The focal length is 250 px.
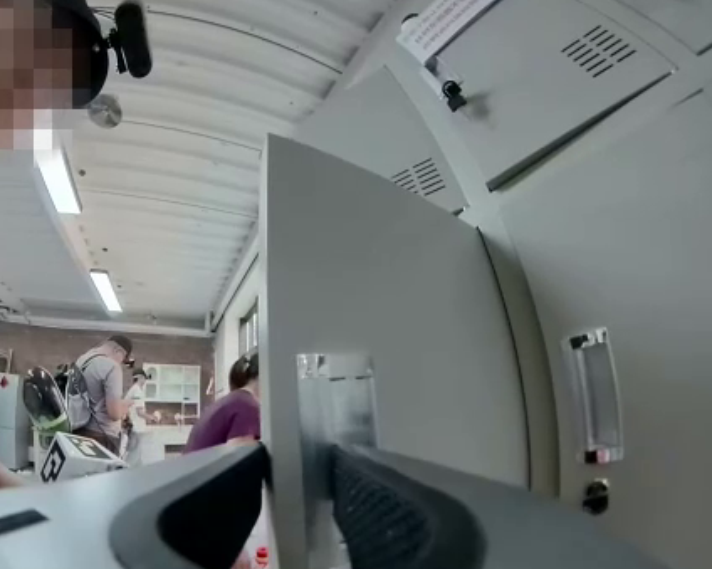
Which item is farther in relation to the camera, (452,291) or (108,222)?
(108,222)

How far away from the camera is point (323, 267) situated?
124mm

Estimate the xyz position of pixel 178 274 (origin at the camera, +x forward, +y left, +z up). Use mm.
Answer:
(2973, 2397, 204)

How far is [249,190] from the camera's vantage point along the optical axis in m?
2.110

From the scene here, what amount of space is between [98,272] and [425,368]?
10.863 feet

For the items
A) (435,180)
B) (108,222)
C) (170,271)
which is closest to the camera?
(435,180)

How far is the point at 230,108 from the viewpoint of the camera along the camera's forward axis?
4.659 feet

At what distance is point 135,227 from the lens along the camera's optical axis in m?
2.027

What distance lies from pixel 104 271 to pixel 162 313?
2259mm

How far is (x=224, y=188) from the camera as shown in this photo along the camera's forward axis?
6.591 feet

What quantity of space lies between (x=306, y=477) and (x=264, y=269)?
94 millimetres

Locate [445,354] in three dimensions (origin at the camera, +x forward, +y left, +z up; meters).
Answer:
(0.156, -0.058, -0.043)

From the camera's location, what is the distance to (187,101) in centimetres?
126.1

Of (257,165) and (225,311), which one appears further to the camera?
(225,311)

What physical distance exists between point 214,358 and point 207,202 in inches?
130.13

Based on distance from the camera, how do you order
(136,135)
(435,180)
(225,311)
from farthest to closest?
1. (225,311)
2. (136,135)
3. (435,180)

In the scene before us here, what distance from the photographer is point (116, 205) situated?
1716 mm

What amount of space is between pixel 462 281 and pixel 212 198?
2442 millimetres

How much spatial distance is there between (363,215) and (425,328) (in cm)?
7.6

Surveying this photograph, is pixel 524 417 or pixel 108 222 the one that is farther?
pixel 108 222

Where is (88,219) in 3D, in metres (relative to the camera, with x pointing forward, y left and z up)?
(1.682, 2.576, 0.776)

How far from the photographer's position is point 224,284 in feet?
11.504

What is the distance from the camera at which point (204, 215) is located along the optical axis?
2.207 metres
